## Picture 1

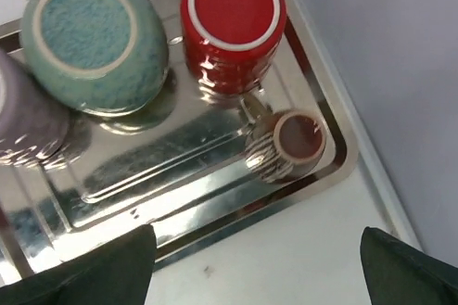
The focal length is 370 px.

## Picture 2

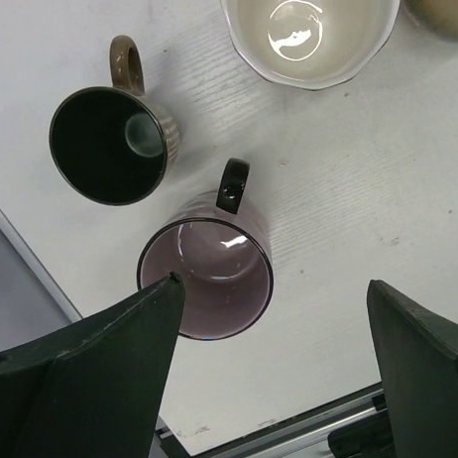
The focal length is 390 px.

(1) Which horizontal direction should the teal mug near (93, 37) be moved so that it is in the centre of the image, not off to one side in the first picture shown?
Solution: Right
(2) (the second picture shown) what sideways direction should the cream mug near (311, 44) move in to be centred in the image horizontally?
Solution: Left
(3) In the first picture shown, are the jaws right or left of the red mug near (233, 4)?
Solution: Right
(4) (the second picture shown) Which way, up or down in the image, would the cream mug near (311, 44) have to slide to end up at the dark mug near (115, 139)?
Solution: Down
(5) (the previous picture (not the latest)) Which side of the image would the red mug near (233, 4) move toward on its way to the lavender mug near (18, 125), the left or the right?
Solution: Left
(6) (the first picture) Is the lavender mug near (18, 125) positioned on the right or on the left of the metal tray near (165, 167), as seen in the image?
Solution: Left
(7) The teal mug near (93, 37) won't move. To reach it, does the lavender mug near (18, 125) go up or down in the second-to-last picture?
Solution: Up
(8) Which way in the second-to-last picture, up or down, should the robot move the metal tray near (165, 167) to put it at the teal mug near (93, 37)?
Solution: Up
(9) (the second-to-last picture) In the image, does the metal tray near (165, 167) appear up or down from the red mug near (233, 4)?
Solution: Down
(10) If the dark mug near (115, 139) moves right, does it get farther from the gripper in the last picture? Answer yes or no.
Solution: No
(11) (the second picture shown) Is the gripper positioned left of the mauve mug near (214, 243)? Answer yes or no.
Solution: No
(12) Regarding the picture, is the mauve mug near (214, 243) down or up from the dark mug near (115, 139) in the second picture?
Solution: Down
